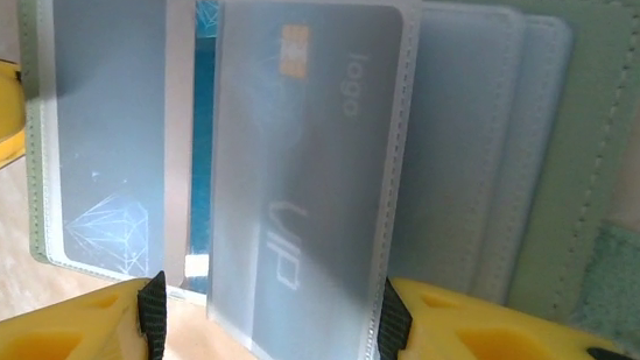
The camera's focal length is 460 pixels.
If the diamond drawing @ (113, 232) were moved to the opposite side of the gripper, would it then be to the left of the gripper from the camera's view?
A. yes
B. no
B
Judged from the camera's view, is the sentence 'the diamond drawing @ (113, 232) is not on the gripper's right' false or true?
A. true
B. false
A
